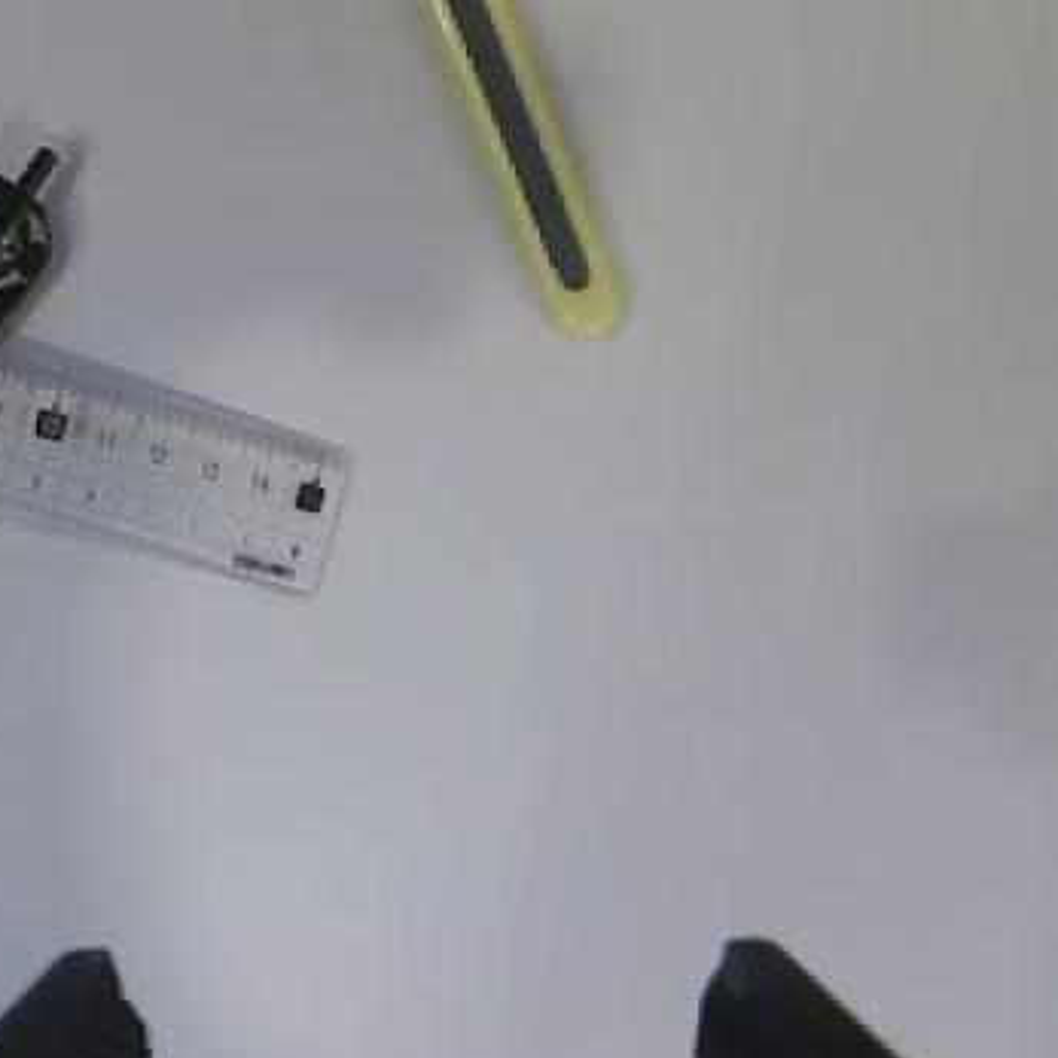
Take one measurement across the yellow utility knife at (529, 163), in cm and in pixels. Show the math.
Actual size ≈ 1.5 cm
Edge pixels: (497, 176), (569, 148)
Apparent size = √((569 - 497)² + (176 - 148)²) = 77 px
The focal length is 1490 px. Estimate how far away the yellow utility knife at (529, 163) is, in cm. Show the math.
Distance from the camera = focal length · actual size / apparent size = 1490 · 1.5 / 77 = 29.0 cm
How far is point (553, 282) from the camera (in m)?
0.284
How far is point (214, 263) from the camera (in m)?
0.281
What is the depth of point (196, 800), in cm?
29.4
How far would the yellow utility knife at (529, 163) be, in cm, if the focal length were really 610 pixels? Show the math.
Distance from the camera = focal length · actual size / apparent size = 610 · 1.5 / 77 = 11.9 cm
